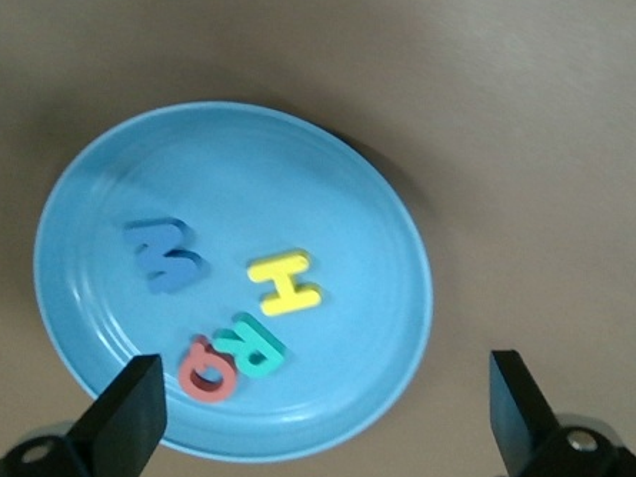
How far ahead, along the approach direction, is the blue plate @ (207, 190) from the gripper fingers? A rough figure will do.
118 millimeters
Give the lateral move that would center the gripper on the blue plate @ (207, 190). A rough figure will do.
67 millimeters left
In the wrist camera, up or down from the end effector centerline, how far is the blue plate @ (207, 190)? A rough figure will do.
30 millimeters up
